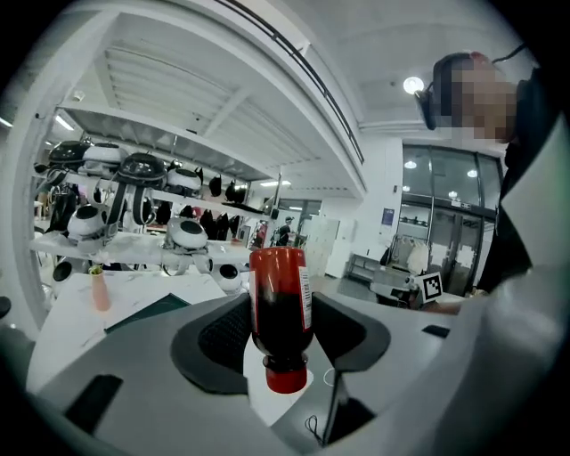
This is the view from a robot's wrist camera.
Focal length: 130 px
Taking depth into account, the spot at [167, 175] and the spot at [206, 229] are 0.8 m apart.
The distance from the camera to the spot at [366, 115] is 2.9 m.
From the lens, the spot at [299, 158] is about 2.8 m away.
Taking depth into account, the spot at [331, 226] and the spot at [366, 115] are 3.6 m apart.
